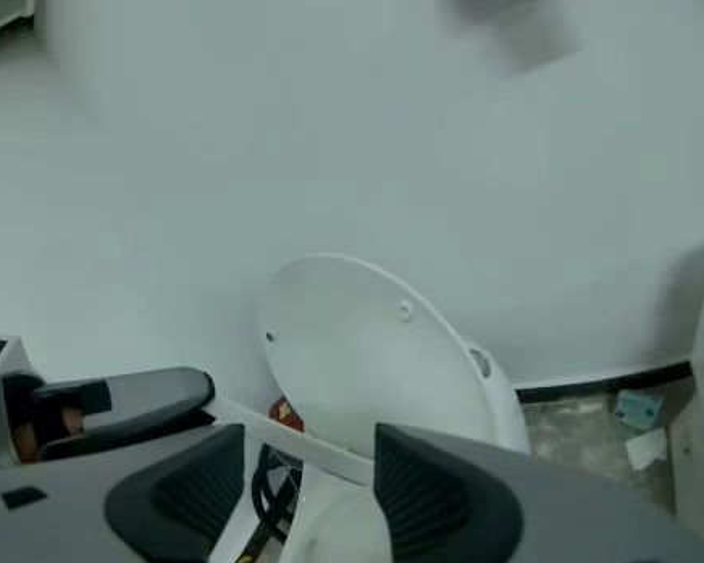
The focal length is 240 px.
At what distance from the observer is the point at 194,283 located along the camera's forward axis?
77.0cm

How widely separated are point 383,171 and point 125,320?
2.727 feet

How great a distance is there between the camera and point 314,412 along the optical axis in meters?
0.41

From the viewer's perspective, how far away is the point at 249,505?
0.64 m

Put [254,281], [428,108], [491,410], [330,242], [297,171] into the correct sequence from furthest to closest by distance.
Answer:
1. [254,281]
2. [330,242]
3. [297,171]
4. [428,108]
5. [491,410]

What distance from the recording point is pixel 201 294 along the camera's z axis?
2.553 ft

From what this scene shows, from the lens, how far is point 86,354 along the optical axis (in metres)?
0.43

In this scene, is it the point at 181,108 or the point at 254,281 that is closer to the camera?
the point at 181,108

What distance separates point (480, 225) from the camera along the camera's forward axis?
1.519ft

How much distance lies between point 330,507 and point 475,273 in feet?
1.83

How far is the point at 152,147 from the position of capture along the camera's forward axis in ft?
1.91

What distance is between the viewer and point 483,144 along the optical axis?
379 millimetres

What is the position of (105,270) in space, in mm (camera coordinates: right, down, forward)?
(-768, -57, 535)

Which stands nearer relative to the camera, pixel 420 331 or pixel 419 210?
pixel 420 331

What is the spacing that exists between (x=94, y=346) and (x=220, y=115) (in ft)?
2.42

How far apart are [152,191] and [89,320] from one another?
51.0 centimetres

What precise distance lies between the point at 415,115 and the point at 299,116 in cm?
22.4

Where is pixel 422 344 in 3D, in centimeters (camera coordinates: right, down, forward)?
(7.1, 6.1, 23.7)

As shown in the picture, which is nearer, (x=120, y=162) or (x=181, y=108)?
(x=181, y=108)

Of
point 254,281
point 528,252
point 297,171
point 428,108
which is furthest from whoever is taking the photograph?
point 254,281

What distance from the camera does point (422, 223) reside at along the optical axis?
503 millimetres

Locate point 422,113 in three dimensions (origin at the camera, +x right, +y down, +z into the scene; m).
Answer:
(0.128, -0.285, 0.382)

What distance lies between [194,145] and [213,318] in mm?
583
